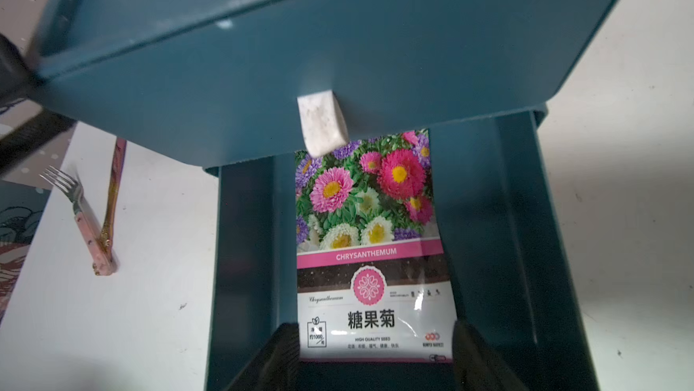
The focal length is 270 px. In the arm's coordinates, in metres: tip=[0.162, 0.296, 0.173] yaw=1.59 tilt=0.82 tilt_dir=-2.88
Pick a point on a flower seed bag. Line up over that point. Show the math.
Flower seed bag: pixel (370, 245)
Spot straight below the gripper: (405, 312)
Gap right in the picture ~ -0.020 m
Gap up in the picture ~ 0.038 m
Picture right, in the arm's axes = (cos(yaw), sin(yaw)) = (cos(1.59), sin(1.59)) = (-0.019, 1.000)
Picture up, in the arm's axes = (-sin(yaw), cos(yaw)) = (-1.000, -0.019)
Move = gap right * picture right + gap up * picture up = -0.020 * (-0.019, 1.000) + 0.038 * (-1.000, -0.019) = (-0.038, -0.021) m
Target = tip + move = (0.162, 0.296) + (-0.038, -0.021) = (0.124, 0.275) m
Distance to move = sqrt((-0.038)**2 + (-0.021)**2) = 0.043 m
Lined up before moving (within 0.02 m)? 0.043 >= 0.02, so no
